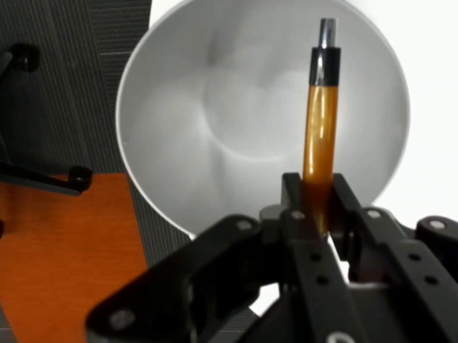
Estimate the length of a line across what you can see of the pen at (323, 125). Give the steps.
Physical size ≈ 1.1 cm
Endpoints: (306, 124), (336, 126)
Size in the image = √((336 - 306)² + (126 - 124)²) = 30 px
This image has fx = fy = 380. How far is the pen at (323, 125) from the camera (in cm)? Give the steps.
Depth = focal length × physical size / size in the image = 380 × 1.1 / 30 = 13.9 cm
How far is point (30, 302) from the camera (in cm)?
143.5
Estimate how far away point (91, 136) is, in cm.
111.7
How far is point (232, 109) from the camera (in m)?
0.280
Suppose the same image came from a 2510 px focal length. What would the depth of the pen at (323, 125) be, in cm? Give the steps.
Depth = focal length × physical size / size in the image = 2510 × 1.1 / 30 = 92.0 cm
